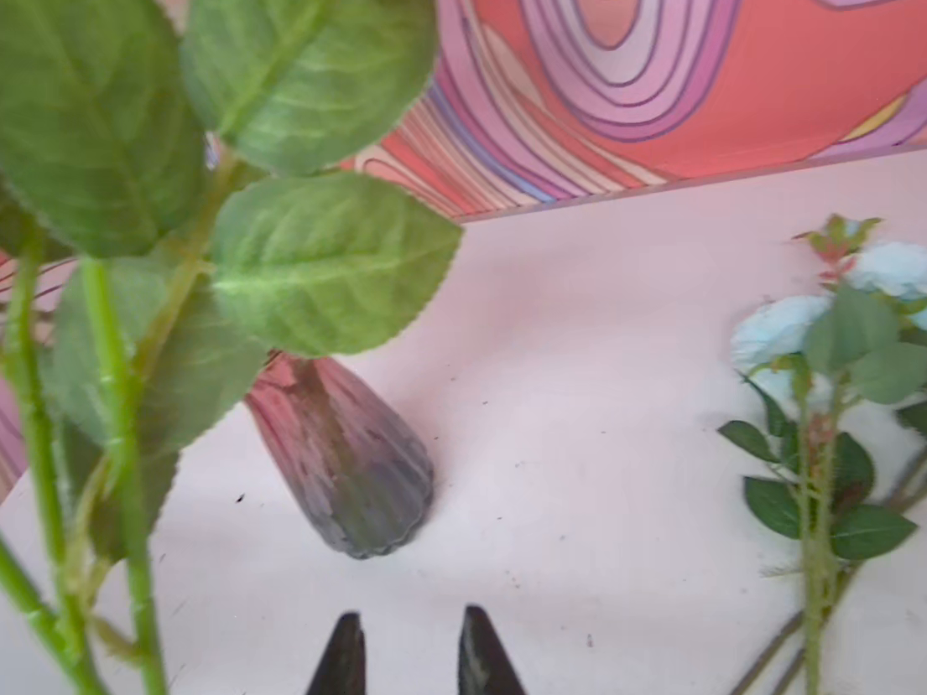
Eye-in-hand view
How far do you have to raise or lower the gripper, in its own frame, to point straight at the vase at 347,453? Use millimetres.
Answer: down 153 millimetres
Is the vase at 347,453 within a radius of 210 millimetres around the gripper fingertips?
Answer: nope
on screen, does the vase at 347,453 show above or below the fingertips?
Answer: above
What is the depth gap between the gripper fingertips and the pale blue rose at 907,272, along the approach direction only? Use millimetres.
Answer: 250 millimetres
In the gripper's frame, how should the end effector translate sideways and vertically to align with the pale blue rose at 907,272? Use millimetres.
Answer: right 309 millimetres, then down 42 millimetres
